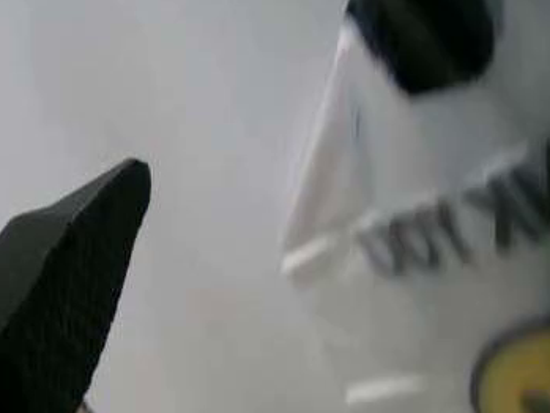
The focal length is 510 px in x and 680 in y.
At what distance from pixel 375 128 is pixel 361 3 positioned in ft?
0.17

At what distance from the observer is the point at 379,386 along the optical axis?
297 mm

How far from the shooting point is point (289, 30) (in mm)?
261

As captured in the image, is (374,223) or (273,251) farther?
(273,251)

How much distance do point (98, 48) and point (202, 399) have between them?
0.28 m

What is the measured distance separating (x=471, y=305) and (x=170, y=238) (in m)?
0.27

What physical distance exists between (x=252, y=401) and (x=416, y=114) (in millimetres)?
307

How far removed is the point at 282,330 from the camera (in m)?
0.38

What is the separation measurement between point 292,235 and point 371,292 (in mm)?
54

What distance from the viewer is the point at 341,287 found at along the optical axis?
28.9 cm

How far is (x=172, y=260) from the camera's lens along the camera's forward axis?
0.44 meters

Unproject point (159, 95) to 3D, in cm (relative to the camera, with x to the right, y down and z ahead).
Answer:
(-7.9, -5.8, 35.7)

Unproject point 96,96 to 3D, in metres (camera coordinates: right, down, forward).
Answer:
(-0.140, -0.066, 0.410)

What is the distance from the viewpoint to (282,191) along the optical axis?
0.32 metres

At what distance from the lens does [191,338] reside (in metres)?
0.48

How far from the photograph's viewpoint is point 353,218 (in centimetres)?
26.0

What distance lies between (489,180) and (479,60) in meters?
0.04

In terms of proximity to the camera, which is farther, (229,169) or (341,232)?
(229,169)

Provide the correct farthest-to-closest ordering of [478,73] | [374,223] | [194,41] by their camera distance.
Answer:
[194,41] > [374,223] > [478,73]

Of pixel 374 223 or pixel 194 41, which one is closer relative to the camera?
pixel 374 223

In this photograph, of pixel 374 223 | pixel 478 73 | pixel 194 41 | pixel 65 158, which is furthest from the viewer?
pixel 65 158

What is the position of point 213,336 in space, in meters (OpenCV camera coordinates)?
(-0.053, 0.084, 0.454)

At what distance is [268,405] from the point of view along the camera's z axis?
0.45 metres
